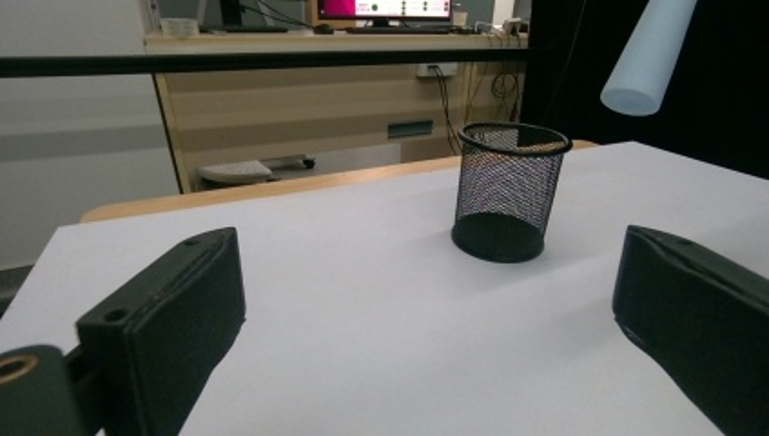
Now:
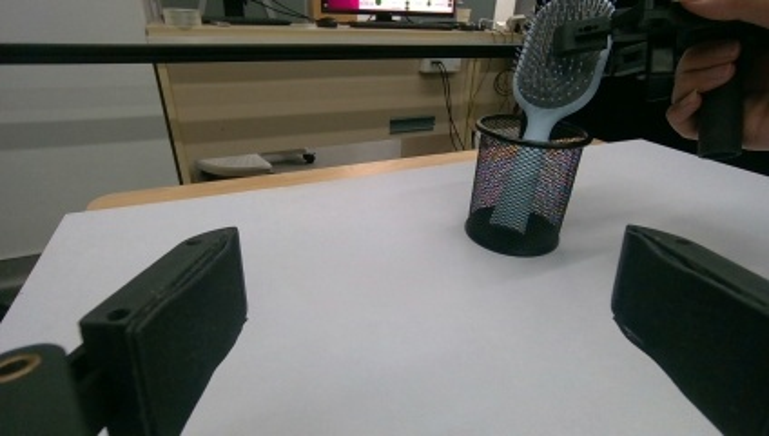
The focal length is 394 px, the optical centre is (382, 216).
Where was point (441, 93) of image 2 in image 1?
[438, 97]
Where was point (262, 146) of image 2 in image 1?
[262, 152]
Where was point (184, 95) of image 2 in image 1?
[183, 104]
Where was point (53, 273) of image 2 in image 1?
[46, 285]
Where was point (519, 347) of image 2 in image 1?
[498, 353]
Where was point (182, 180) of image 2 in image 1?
[182, 189]
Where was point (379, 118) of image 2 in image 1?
[378, 123]
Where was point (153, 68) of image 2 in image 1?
[151, 78]
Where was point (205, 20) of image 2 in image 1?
[203, 30]
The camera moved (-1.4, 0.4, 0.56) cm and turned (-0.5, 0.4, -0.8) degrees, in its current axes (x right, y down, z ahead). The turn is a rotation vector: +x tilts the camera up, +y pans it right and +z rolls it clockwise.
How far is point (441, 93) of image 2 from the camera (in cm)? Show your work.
In image 1: (438, 97)
Lens distortion: small
Corrected for the turn = (438, 97) rotated by (0.5, -0.4, 0.8) degrees = (437, 94)
Shift in x = 437 - 441 = -4 px, too small to triangulate
Depth by eye ≈ 159.1 cm
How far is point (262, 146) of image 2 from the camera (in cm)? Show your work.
In image 1: (262, 152)
Lens distortion: small
Corrected for the turn = (262, 152) rotated by (0.5, -0.4, 0.8) degrees = (260, 147)
Shift in x = 260 - 262 = -2 px, too small to triangulate
Depth by eye ≈ 143.7 cm
